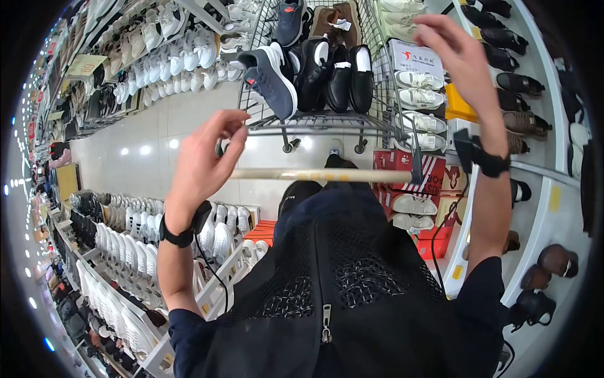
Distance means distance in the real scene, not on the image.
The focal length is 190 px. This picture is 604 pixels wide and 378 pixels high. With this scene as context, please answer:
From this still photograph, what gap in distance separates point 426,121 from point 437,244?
94.0 centimetres

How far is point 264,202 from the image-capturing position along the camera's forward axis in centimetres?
156.1

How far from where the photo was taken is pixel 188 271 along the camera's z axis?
0.967 ft

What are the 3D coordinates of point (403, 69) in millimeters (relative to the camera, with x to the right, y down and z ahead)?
(542, -632, 781)

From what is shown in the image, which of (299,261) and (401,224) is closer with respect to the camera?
(299,261)

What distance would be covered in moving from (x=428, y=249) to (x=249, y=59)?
60.07 inches

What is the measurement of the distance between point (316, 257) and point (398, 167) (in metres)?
0.841

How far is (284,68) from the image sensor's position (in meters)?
0.516

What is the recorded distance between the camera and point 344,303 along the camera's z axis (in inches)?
6.81

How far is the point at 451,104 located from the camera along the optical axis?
73.3 centimetres

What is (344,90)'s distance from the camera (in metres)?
0.621

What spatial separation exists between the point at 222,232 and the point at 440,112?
1.424 m

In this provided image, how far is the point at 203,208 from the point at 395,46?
3.844 ft

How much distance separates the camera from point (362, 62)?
0.538m

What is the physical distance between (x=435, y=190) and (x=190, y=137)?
113.6 cm

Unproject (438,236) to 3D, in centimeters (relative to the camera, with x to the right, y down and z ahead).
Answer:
(99.9, 35.0, 111.9)

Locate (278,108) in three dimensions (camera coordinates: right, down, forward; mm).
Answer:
(-67, -232, 528)

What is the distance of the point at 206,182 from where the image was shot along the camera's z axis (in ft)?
0.725

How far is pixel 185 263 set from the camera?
282 millimetres
